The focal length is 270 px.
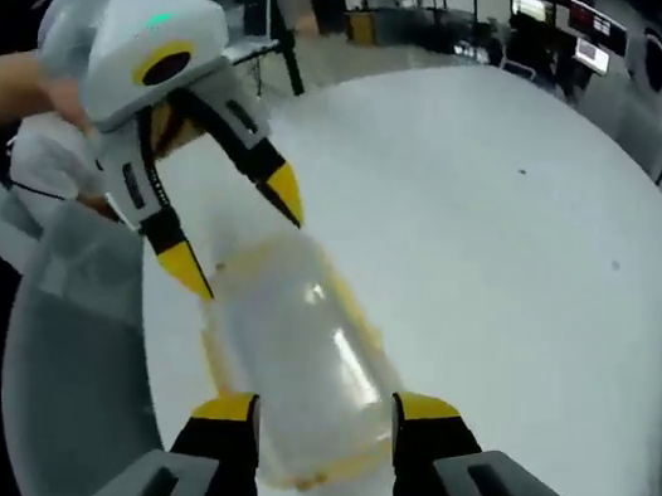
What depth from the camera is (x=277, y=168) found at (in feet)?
0.555

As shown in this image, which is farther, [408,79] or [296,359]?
[408,79]

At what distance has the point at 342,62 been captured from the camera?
9.781ft

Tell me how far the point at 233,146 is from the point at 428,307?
0.697 ft

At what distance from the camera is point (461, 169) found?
34.8 centimetres

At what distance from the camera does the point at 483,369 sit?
19.2 centimetres

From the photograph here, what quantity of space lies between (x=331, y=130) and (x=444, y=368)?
0.418 metres

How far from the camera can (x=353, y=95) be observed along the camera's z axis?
0.553 meters

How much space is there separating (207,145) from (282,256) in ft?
1.281

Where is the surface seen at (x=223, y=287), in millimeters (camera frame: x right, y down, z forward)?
(-123, 44, 285)

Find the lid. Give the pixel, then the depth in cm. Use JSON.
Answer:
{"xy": [301, 349], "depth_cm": 23.1}

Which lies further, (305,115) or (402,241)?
(305,115)

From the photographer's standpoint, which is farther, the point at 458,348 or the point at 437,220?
the point at 437,220

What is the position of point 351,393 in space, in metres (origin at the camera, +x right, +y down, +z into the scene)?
(0.018, 0.122, 0.201)

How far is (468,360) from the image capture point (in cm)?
20.0

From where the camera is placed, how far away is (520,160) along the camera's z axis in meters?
0.351

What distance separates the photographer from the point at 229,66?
128 millimetres

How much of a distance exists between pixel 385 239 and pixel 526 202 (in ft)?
0.727
